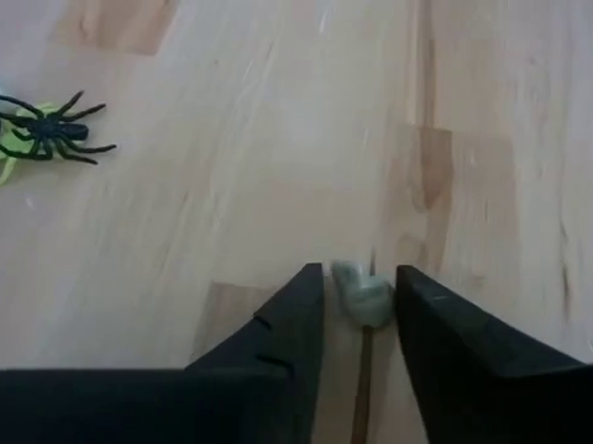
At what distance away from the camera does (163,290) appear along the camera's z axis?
11.3cm

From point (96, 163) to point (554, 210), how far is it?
14.4 centimetres

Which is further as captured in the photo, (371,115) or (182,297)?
(371,115)

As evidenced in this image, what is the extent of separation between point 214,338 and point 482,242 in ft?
0.265

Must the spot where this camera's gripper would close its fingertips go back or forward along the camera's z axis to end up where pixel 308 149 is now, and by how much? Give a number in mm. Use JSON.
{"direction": "forward", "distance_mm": 24}

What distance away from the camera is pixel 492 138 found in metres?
0.131

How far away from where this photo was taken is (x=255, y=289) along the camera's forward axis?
11.2 cm

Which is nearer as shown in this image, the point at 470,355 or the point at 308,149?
the point at 470,355

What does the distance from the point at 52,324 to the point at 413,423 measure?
0.316ft

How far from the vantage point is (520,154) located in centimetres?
12.8

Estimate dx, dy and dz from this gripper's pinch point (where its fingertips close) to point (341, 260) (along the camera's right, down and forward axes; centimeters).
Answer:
(-0.7, -0.7, 0.7)

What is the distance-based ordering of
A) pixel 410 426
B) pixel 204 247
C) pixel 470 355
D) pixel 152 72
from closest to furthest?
1. pixel 470 355
2. pixel 410 426
3. pixel 204 247
4. pixel 152 72

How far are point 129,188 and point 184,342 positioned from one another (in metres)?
0.052

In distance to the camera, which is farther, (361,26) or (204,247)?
(361,26)

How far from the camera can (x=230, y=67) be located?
148mm

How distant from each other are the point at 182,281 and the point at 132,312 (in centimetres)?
1.5

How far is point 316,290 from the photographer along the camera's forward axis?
0.290 feet

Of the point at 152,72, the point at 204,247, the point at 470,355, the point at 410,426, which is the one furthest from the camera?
the point at 152,72

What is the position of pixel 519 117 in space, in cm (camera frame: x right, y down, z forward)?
(7.8, -3.7, 13.4)

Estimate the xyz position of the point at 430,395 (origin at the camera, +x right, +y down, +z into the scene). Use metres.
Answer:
(0.028, 0.036, 0.080)

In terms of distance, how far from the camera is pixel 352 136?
133 mm

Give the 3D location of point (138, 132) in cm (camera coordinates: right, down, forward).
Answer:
(-5.2, -3.0, 13.7)

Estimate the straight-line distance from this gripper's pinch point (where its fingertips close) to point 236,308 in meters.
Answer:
0.036

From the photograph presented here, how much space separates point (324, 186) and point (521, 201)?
0.205ft

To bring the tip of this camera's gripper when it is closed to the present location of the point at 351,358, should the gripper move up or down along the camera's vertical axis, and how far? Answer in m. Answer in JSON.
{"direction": "down", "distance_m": 0.018}

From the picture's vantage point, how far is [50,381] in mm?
36

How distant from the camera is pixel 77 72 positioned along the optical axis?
0.489ft
